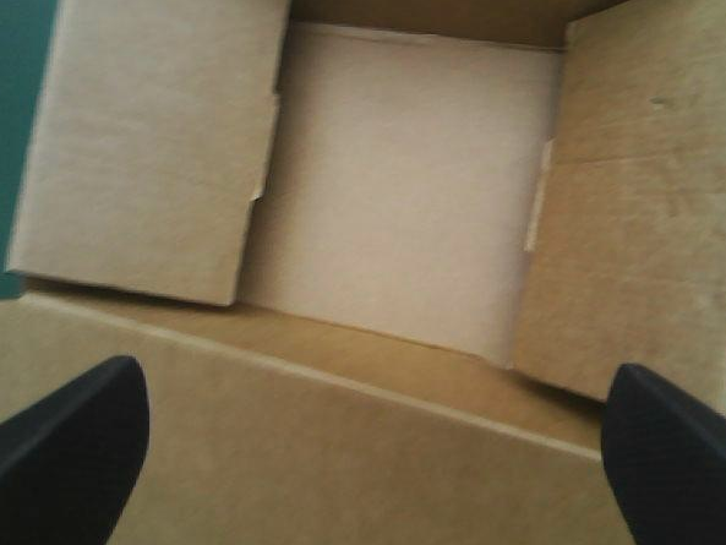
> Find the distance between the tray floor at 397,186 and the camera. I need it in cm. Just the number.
35.5
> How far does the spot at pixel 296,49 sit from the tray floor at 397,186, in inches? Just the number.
4.3
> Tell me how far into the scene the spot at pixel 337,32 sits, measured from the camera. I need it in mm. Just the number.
367
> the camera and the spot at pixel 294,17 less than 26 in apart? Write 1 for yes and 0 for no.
1
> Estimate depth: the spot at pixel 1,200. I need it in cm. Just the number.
39.9
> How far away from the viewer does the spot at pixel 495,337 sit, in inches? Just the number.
13.3
